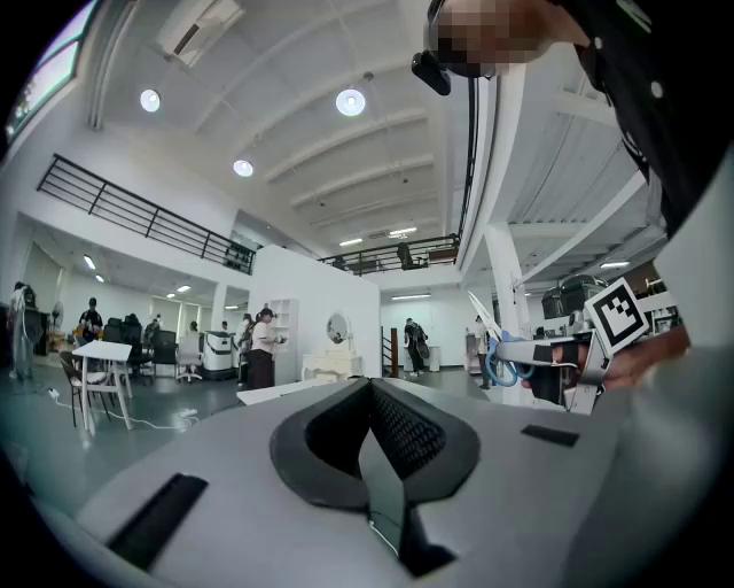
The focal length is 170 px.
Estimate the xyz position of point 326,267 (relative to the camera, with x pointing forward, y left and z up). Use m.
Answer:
(3.609, 0.899, 0.559)

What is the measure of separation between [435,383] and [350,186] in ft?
21.175

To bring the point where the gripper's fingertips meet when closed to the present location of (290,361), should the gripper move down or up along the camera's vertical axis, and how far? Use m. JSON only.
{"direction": "down", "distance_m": 1.345}

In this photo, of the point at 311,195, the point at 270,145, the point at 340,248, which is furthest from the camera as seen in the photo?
the point at 340,248

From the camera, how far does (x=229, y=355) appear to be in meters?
3.138

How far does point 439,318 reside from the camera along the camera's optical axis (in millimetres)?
4988

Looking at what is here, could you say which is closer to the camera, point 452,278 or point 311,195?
point 452,278

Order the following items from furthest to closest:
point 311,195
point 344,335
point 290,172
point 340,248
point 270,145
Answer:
point 340,248, point 311,195, point 290,172, point 270,145, point 344,335

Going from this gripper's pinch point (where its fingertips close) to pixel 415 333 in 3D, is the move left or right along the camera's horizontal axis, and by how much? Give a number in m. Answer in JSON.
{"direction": "right", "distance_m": 1.164}

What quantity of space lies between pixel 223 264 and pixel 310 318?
3.194 metres

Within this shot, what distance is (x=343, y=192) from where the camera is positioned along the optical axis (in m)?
5.787

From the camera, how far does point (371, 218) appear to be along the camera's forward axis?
23.173 feet

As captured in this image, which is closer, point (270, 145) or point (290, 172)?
point (270, 145)

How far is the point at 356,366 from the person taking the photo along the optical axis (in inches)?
107.40

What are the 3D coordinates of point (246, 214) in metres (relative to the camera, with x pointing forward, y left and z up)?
(5.162, 4.403, 2.846)

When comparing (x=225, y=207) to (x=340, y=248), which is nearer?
(x=225, y=207)

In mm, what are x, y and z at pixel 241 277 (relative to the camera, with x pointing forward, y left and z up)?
(4245, 3583, 447)

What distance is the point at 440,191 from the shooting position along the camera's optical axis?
4.781 m

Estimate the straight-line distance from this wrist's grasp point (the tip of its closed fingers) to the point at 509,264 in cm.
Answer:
221.2

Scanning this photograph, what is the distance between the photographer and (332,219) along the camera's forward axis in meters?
6.934

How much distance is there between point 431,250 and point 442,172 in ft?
7.147

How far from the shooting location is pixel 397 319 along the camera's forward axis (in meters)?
5.412

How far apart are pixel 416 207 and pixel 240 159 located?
6426 mm

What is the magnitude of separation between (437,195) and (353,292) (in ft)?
16.566

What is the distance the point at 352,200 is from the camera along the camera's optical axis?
617.5 cm

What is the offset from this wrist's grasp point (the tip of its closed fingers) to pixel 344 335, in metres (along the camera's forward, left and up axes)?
(3.011, 0.446, -0.735)

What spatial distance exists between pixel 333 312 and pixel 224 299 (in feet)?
10.113
